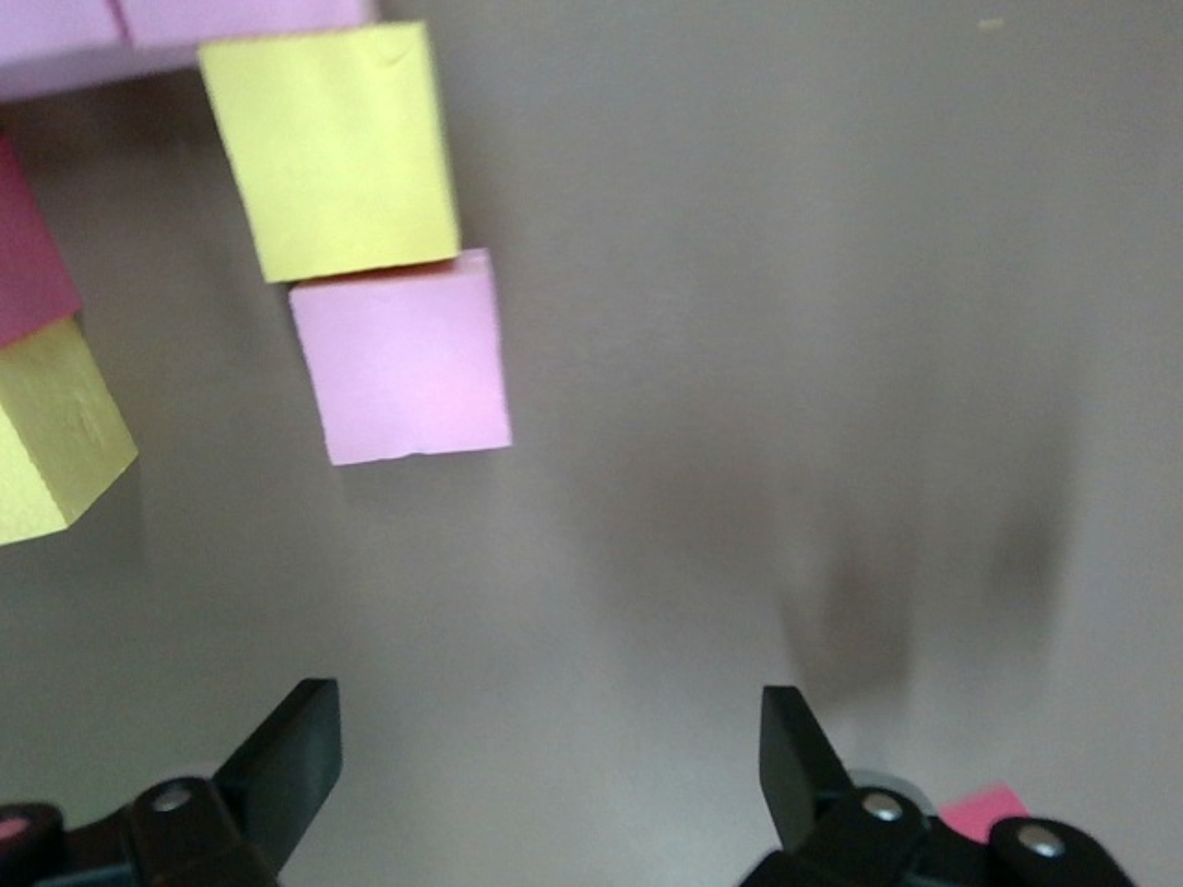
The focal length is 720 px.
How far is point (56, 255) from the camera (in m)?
0.249
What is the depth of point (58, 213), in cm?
24.7
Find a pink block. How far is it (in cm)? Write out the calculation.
Pixel: (400, 342)
Endpoints: (313, 382), (498, 346)
Size in the image = sqrt((498 - 313)^2 + (382 - 346)^2) = 188 px
True size ≈ 6.1 cm
Distance from the camera = focal length * true size / size in the image = 720 * 6.1 / 188 = 23.4 cm
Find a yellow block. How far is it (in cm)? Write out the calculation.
Pixel: (329, 124)
Endpoints: (232, 165), (442, 134)
Size in the image = sqrt((442 - 232)^2 + (165 - 134)^2) = 212 px
True size ≈ 5.9 cm
Distance from the camera = focal length * true size / size in the image = 720 * 5.9 / 212 = 20.0 cm
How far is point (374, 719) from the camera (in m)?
0.354
